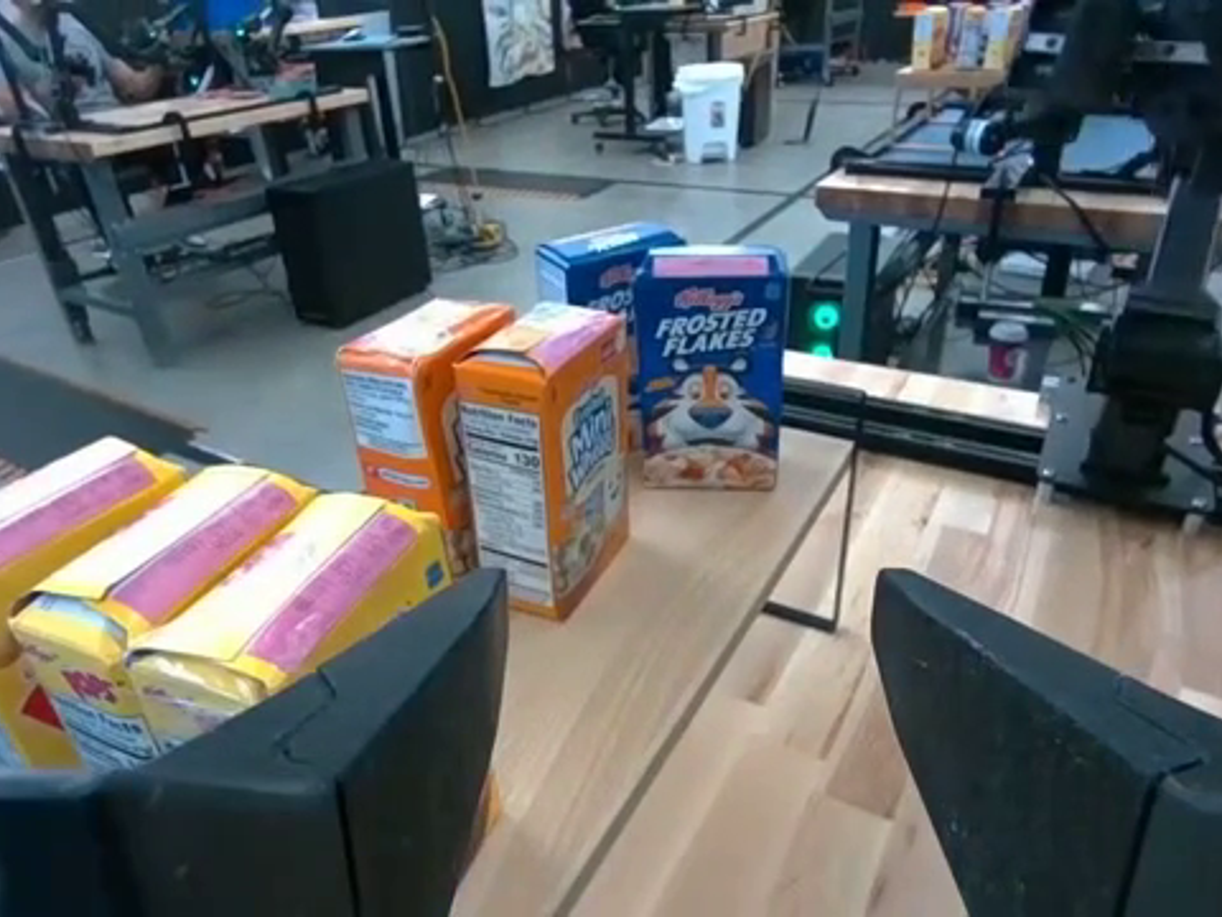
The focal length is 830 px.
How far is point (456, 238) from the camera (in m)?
4.029
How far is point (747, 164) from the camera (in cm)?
537.5
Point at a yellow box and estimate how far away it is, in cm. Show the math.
Location: (143, 574)
Endpoints: (61, 722), (216, 468)
Size in the image = √((216 − 61)² + (722 − 468)²) = 298 px
Real size ≈ 7.6 cm
Depth = focal length × real size / size in the image = 830 × 7.6 / 298 = 21.2 cm
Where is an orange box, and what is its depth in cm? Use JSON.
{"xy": [546, 373], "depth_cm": 30.5}
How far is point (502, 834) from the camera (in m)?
0.276
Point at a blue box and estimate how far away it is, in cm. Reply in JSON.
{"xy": [714, 289], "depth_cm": 39.5}
